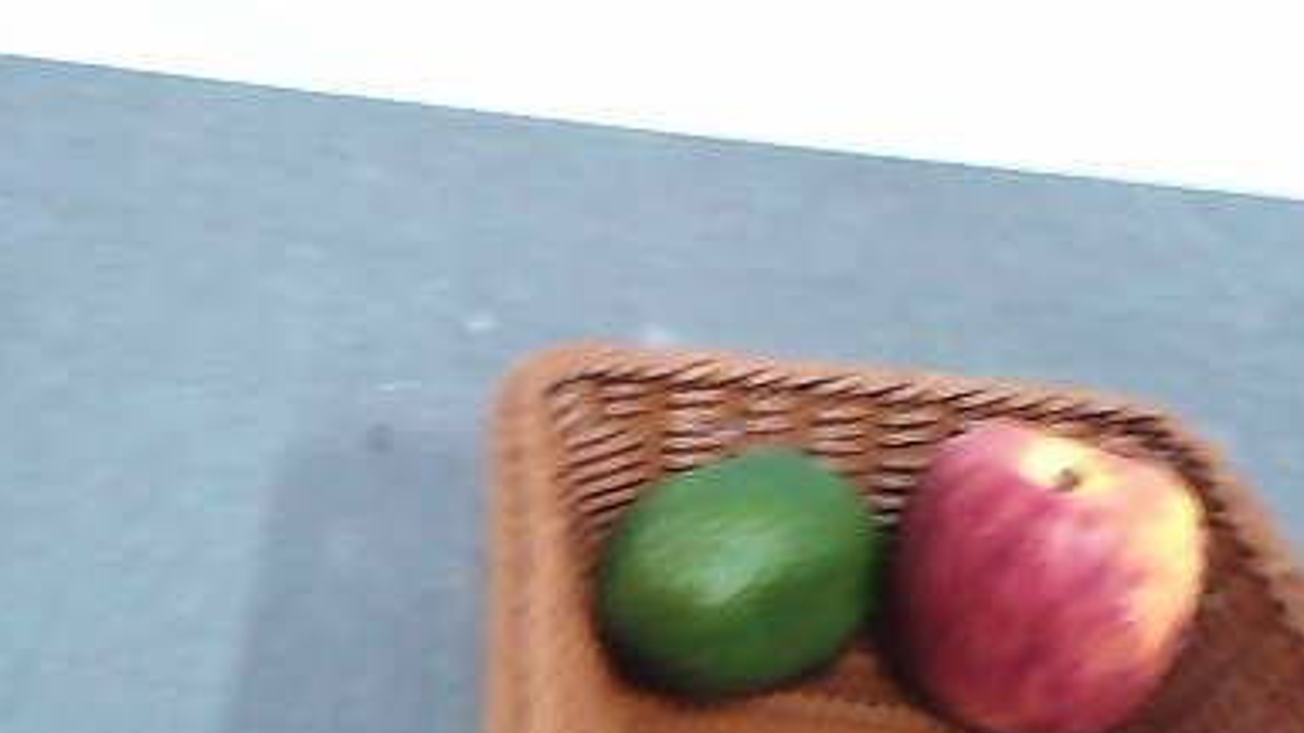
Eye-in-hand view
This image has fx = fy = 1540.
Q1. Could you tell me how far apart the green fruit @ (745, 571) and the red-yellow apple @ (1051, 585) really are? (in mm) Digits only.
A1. 68

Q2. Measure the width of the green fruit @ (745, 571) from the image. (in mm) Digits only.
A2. 69

